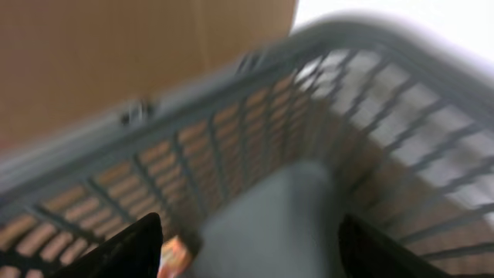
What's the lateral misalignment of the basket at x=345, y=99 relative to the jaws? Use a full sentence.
The sideways correction needed to align the end effector with the basket is 5.0 inches to the right.

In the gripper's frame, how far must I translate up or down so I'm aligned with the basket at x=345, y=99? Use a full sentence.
The up/down move of the end effector in its own frame that lines it up with the basket at x=345, y=99 is 1.0 inches down.

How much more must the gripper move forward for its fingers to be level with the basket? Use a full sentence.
The fingertips would draw even with the basket after a forward move of 9.8 inches.

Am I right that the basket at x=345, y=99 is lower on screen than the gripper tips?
No.

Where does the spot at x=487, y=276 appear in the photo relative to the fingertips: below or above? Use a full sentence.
In the photo, the spot at x=487, y=276 is below the fingertips.

